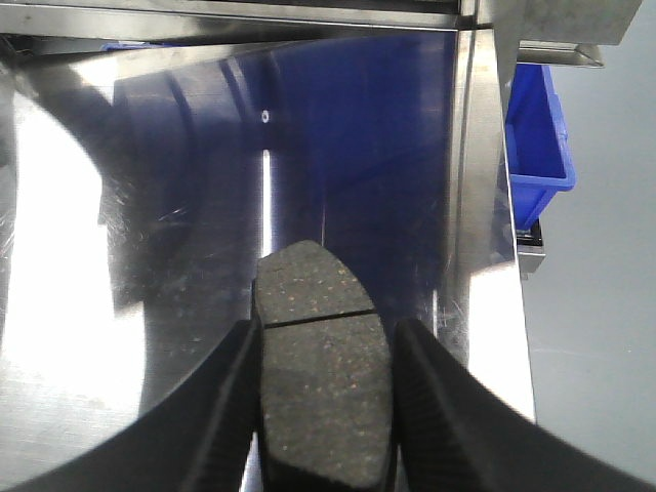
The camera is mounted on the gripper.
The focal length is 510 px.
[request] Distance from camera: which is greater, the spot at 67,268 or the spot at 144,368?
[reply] The spot at 67,268
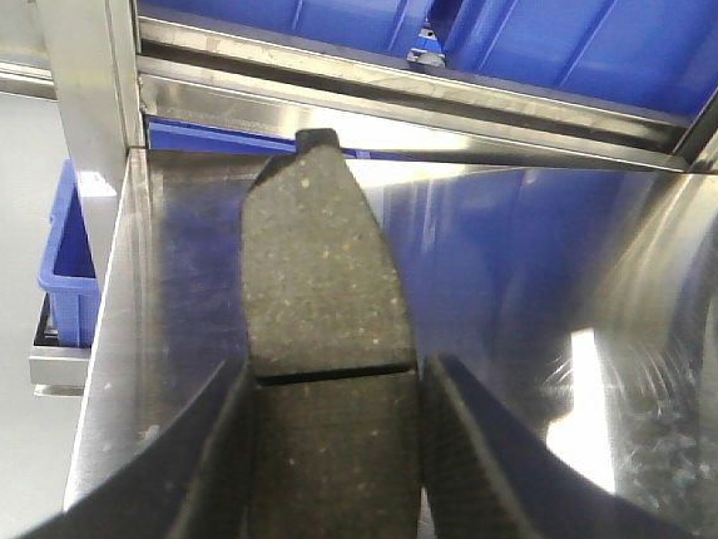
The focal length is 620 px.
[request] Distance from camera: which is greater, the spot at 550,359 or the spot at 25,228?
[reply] The spot at 25,228
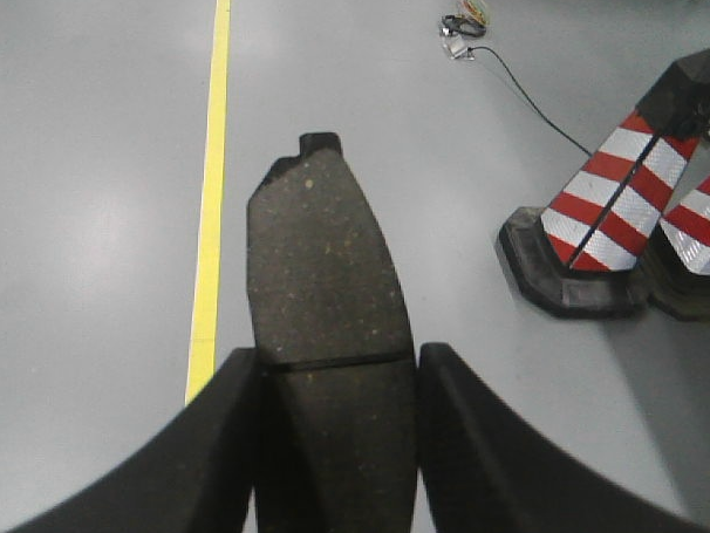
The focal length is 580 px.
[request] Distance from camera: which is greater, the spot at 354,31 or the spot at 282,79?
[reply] The spot at 354,31
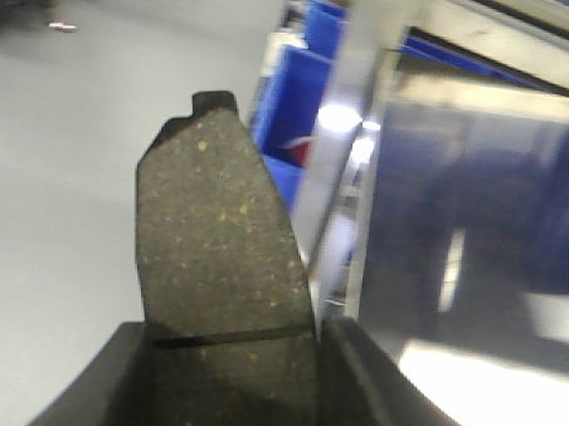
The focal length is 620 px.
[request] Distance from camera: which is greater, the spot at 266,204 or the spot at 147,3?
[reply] The spot at 147,3
